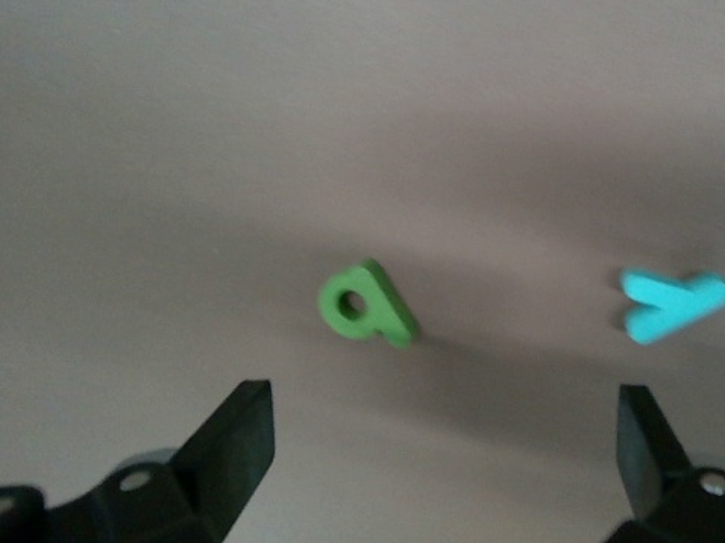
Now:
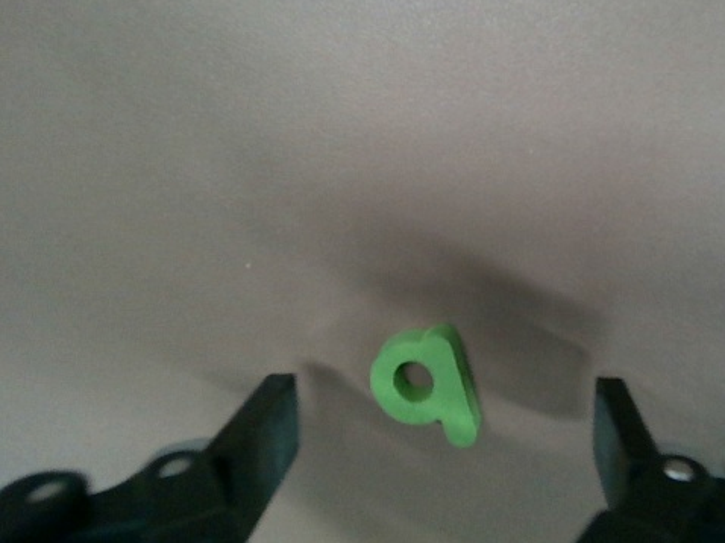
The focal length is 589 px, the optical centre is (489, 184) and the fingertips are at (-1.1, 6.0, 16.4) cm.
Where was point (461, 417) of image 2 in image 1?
[396, 325]
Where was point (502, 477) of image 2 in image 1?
[443, 365]
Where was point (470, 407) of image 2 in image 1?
[401, 317]
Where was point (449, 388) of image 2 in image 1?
[380, 306]
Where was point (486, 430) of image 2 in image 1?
[419, 330]
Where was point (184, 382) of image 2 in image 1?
[174, 331]
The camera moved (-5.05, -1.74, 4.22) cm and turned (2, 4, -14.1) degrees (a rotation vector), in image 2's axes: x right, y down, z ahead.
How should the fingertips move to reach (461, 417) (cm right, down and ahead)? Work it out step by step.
Match in image 1: (396, 325)
Lens distortion: small
With the camera's turn undone = (396, 325) rotated by (-2, -4, 14.1) degrees = (318, 316)
Shift in x = 318 - 461 = -143 px
Pixels from centre = 318 - 489 = -171 px
Depth = (focal length · move right - pixels from centre · move ahead) / shift = (589 · (-5.05) - (-171) · 4.22) / (-143) = (-2974.45 - (-721.62)) / (-143) = -2252.83 / (-143) = 15.8 cm
Right of the camera = (x - centre x) · depth / focal length = (461 - 489) · 15.8 / 589 = -0.8 cm
Down from the camera = (y - centre y) · depth / focal length = (417 - 184) · 15.8 / 589 = 6.3 cm
From the fingertips = (right, down, depth) - fingertips = (-0.8, 6.3, 15.8) - (-1.1, 6.0, 16.4) = (0.3, 0.3, -0.6) cm
Would closing now pinch that exact spot? yes
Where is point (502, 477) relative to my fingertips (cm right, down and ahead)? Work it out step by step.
Match in image 1: (443, 365)
Lens distortion: small
With the camera's turn undone = (443, 365) rotated by (-2, -4, 14.1) degrees = (355, 367)
Shift in x = 355 - 502 = -147 px
Pixels from centre = 355 - 489 = -134 px
Depth = (focal length · move right - pixels from centre · move ahead) / shift = (589 · (-5.05) - (-134) · 4.22) / (-147) = (-2974.45 - (-565.48)) / (-147) = -2408.97 / (-147) = 16.4 cm
Right of the camera = (x - centre x) · depth / focal length = (502 - 489) · 16.4 / 589 = 0.4 cm
Down from the camera = (y - centre y) · depth / focal length = (477 - 184) · 16.4 / 589 = 8.2 cm
From the fingertips = (right, down, depth) - fingertips = (0.4, 8.2, 16.4) - (-1.1, 6.0, 16.4) = (1.5, 2.2, 0.0) cm
Would closing now pinch that exact spot? no
